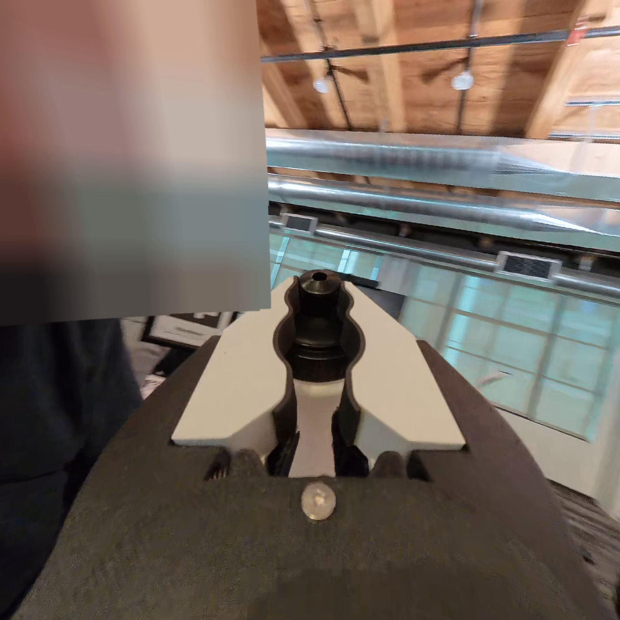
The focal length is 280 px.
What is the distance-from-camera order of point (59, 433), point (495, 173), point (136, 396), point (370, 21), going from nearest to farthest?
point (59, 433) < point (136, 396) < point (370, 21) < point (495, 173)

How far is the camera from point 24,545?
11.01 inches

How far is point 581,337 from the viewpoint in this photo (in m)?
4.161

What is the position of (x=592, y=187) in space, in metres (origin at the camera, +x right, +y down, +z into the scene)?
(2.242, -0.967, 2.147)

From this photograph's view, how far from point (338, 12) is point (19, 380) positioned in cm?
309.4

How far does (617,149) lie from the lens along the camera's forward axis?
201.3 centimetres

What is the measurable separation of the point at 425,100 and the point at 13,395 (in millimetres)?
3450

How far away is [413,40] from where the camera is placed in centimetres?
217.6

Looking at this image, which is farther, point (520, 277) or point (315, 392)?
point (520, 277)

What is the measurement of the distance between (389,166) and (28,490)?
3147 mm

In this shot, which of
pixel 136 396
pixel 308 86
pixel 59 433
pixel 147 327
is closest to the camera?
pixel 59 433

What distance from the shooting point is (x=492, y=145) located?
2.282m

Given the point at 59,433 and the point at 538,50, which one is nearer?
the point at 59,433

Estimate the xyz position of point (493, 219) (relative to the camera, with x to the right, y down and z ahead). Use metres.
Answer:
(1.958, -0.961, 2.906)

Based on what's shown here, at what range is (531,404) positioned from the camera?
13.904 feet

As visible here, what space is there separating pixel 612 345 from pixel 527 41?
4.577m

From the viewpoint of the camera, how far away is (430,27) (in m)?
2.051

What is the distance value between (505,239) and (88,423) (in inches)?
192.50

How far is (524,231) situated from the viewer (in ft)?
9.364

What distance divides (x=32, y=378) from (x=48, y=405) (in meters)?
0.036

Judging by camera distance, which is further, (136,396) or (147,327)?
(147,327)

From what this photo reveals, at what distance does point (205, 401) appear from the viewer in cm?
7.2

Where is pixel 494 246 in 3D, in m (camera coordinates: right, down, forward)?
(2.958, -1.021, 4.375)
